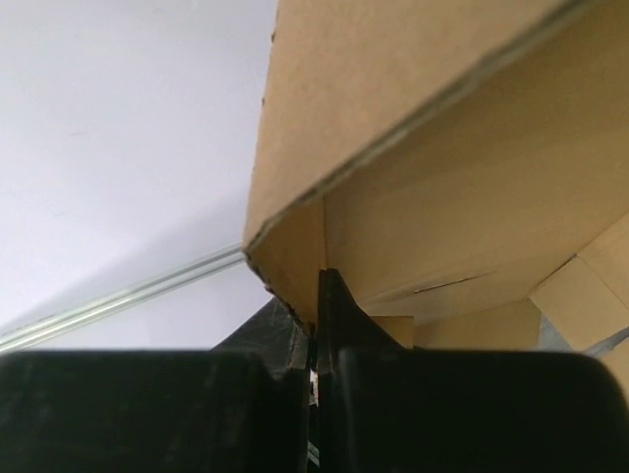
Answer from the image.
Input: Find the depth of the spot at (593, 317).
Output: 324 mm from the camera.
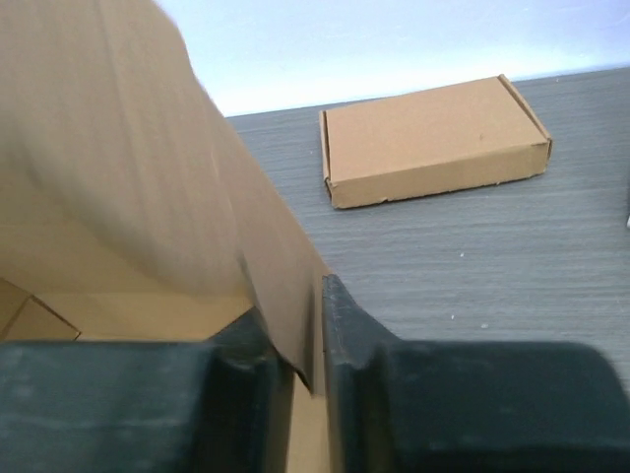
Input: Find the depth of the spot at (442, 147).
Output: 351 mm from the camera.
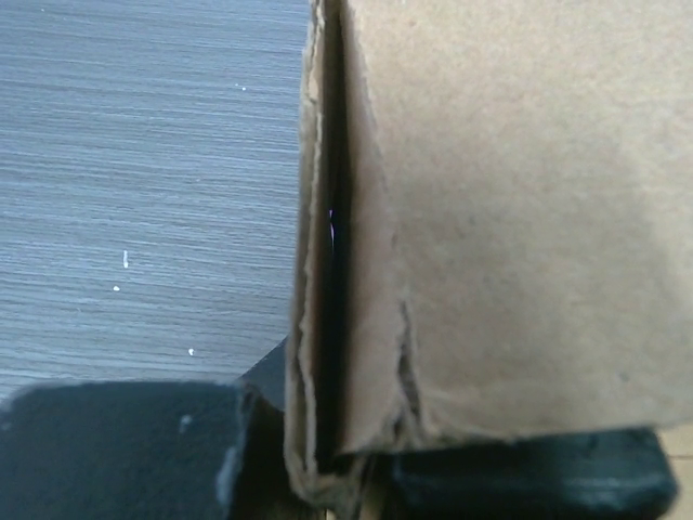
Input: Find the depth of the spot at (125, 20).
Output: 326 mm from the camera.
